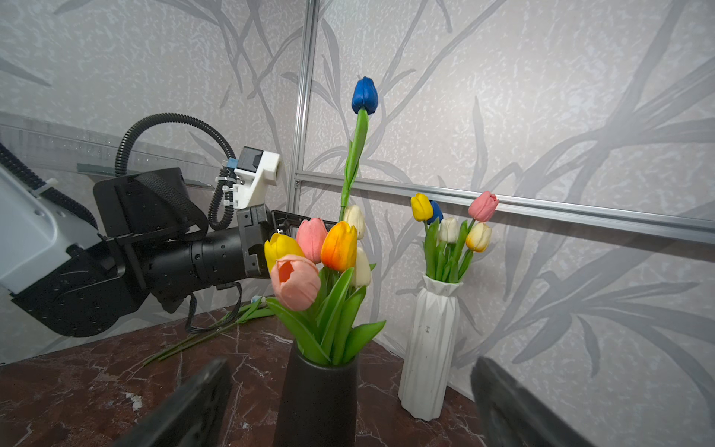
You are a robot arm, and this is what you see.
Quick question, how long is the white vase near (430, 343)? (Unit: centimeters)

Approx. 23.9 centimeters.

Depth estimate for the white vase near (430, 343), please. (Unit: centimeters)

Approx. 43.6 centimeters.

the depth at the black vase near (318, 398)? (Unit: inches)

Approx. 9.1 inches.

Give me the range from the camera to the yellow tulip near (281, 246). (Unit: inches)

Approx. 8.3 inches.

